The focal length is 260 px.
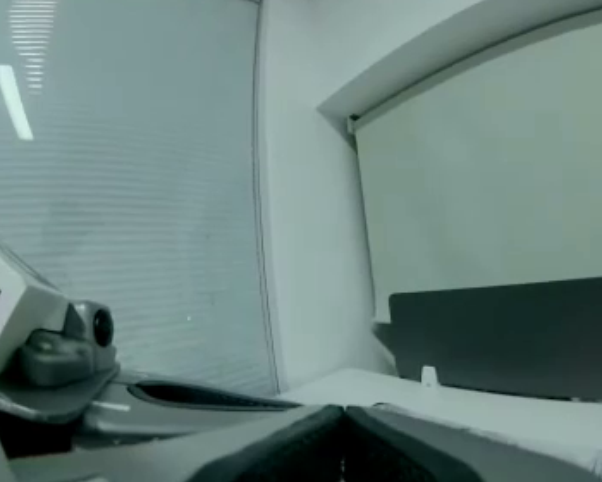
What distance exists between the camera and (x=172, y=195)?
69.8cm

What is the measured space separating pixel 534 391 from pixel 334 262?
2.360 feet

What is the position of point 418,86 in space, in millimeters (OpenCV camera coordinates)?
(409, -579, 838)

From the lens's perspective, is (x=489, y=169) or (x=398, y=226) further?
(x=398, y=226)

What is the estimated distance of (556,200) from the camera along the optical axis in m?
0.474

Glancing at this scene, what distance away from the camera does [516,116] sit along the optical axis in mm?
562

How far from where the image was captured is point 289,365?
0.747 meters

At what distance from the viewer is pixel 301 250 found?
867mm

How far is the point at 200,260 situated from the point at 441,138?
82.6cm

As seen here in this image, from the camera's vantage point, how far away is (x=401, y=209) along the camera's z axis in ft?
2.875

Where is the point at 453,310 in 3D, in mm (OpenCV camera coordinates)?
(353, 157, 524)

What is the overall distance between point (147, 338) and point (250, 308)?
29.0 centimetres

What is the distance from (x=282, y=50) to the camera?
3.328 feet

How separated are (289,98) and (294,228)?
0.526 m

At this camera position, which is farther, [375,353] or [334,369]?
[375,353]

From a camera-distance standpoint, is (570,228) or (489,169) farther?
(489,169)

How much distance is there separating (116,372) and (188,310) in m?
0.586

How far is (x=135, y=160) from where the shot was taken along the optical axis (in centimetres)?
65.6

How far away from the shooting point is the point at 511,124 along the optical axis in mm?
574

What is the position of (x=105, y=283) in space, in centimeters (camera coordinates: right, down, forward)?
(-47.2, 8.7, 56.1)

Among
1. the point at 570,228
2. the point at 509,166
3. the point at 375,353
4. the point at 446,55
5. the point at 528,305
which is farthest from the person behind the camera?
the point at 375,353

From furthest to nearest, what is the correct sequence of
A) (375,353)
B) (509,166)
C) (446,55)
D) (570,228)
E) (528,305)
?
(375,353), (446,55), (509,166), (570,228), (528,305)

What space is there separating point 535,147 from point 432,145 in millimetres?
328
